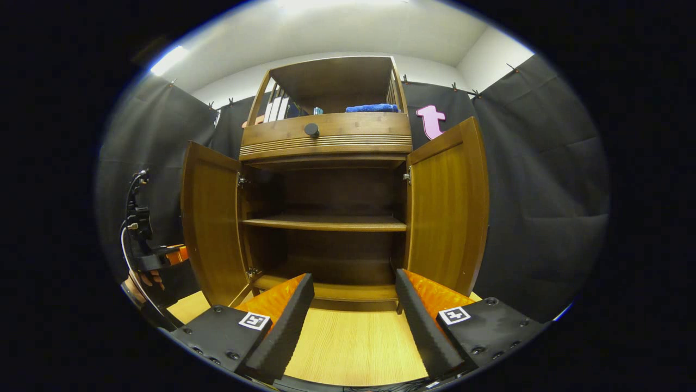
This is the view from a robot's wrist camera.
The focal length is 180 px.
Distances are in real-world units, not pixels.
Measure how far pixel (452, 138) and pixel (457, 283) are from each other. The distance is about 9.1 cm.
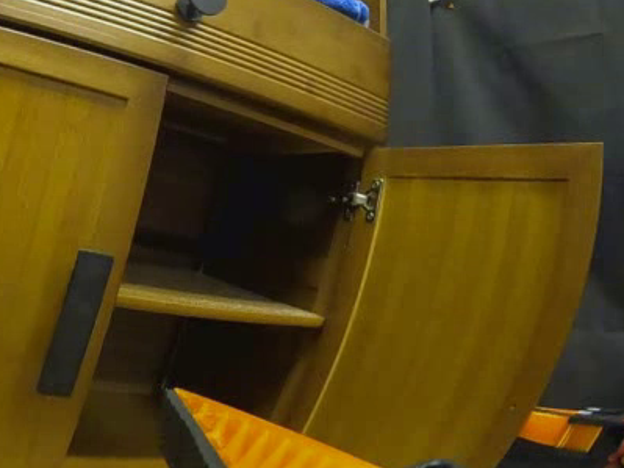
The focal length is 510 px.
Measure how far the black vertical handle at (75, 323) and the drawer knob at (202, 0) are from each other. The distance is about 32.3 cm.
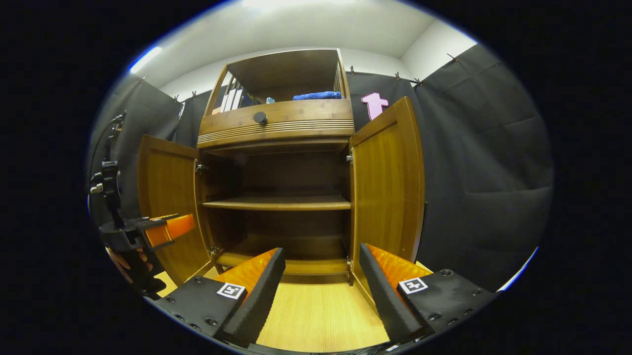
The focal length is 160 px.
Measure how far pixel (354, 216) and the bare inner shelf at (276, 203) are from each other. The distance is about 9.1 cm.
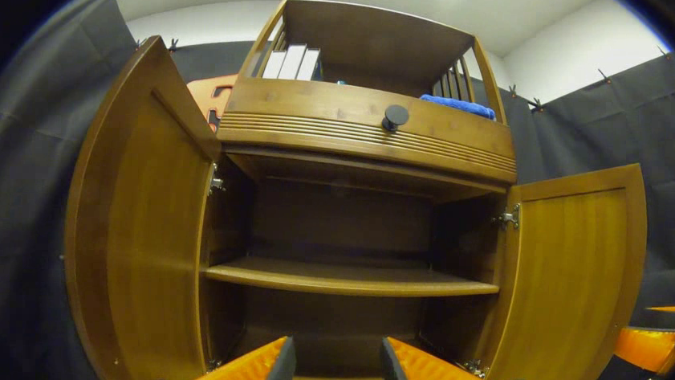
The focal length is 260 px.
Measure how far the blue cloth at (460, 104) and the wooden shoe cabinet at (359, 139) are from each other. The distance is about 25.5 cm.
